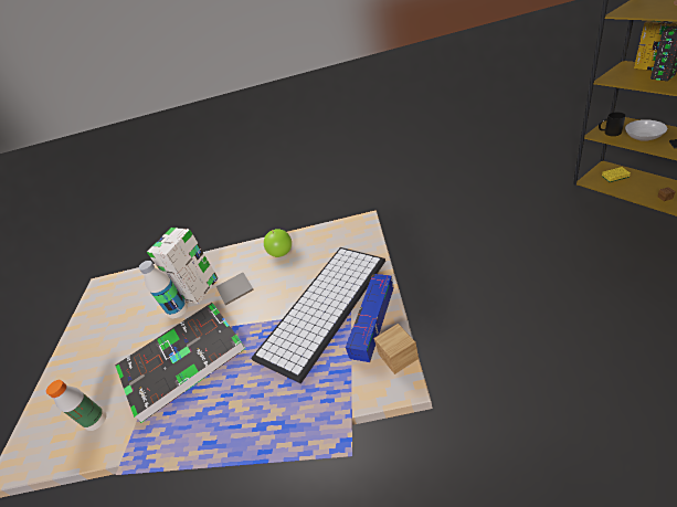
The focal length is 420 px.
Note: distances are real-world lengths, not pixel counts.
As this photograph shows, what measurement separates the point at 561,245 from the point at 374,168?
1.34 m

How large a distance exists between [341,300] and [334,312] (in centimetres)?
3.3

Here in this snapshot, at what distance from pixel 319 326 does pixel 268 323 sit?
132 millimetres

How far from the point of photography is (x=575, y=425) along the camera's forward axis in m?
1.42

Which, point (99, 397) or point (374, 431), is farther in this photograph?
point (374, 431)

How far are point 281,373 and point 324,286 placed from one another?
0.744 feet

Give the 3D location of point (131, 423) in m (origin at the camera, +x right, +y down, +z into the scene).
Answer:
(-0.408, 0.336, 0.834)

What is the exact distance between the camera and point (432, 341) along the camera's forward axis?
1.79 meters

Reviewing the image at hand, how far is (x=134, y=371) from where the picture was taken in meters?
0.90

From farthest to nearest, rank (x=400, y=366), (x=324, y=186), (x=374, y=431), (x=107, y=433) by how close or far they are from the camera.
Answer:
(x=324, y=186), (x=374, y=431), (x=107, y=433), (x=400, y=366)

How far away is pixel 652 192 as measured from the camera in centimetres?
213.9

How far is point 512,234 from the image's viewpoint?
2.15m

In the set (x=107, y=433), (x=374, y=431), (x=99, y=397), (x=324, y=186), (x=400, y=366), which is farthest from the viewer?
(x=324, y=186)

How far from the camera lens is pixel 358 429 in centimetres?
157.8

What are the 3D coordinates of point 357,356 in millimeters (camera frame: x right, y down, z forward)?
(36, 198, 811)

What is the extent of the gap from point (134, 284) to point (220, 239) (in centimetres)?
156.0

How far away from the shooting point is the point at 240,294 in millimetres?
1033

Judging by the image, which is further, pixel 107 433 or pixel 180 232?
pixel 180 232

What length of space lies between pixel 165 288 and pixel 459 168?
217.9 centimetres

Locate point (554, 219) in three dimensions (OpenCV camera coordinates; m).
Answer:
(1.117, -0.177, 2.163)

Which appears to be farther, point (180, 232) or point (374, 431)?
point (374, 431)

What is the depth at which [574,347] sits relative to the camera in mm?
1624

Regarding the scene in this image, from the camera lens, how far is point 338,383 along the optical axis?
79.5 centimetres
